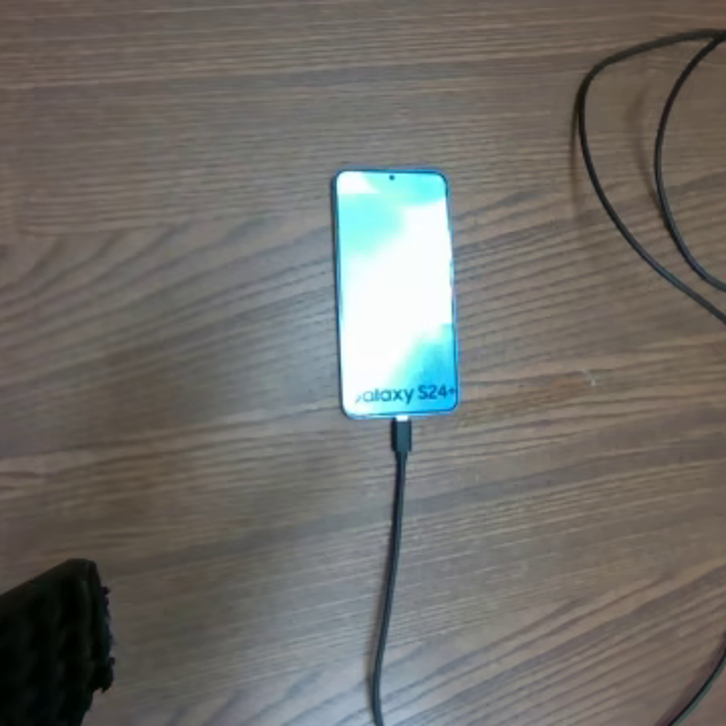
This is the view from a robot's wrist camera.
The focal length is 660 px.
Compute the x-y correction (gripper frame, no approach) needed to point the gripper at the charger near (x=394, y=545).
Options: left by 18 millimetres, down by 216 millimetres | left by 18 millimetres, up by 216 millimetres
left by 18 millimetres, down by 216 millimetres
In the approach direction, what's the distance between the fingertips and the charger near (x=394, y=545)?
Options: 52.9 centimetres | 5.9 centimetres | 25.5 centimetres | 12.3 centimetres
25.5 centimetres
